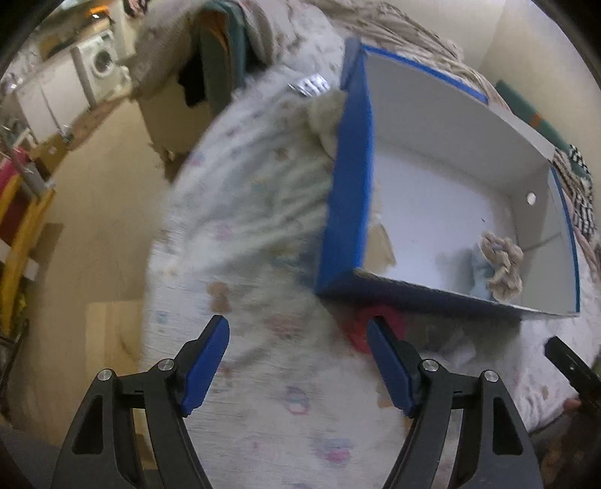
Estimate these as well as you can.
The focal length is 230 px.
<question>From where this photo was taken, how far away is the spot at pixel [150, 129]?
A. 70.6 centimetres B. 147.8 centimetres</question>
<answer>A.</answer>
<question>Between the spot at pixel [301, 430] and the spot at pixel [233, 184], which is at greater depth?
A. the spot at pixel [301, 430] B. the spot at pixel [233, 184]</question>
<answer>B.</answer>
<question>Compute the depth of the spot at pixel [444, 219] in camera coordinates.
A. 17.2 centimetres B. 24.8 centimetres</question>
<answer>B.</answer>
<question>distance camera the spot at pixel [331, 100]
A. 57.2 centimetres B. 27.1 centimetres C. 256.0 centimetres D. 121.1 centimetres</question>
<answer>B.</answer>
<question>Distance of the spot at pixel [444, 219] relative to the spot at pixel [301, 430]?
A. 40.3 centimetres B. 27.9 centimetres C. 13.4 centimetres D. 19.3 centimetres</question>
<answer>B.</answer>
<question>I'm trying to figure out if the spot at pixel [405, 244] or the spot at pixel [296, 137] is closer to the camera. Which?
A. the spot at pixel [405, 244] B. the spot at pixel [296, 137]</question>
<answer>A.</answer>
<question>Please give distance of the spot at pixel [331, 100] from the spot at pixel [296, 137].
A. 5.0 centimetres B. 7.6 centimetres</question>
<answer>B.</answer>
